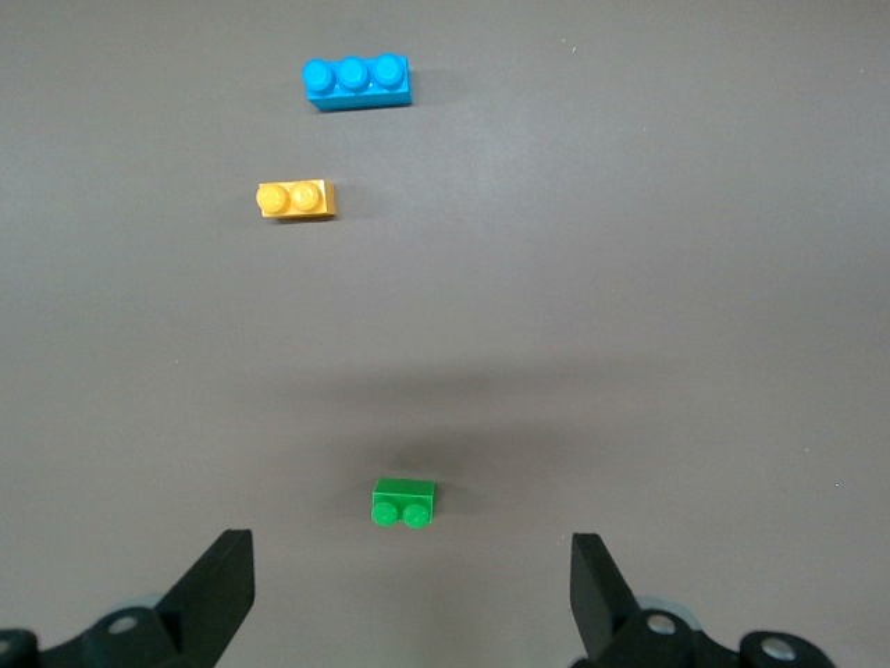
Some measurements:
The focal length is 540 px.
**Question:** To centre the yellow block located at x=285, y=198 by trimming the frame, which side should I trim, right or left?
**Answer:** right

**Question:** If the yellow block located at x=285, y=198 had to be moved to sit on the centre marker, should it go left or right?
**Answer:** right

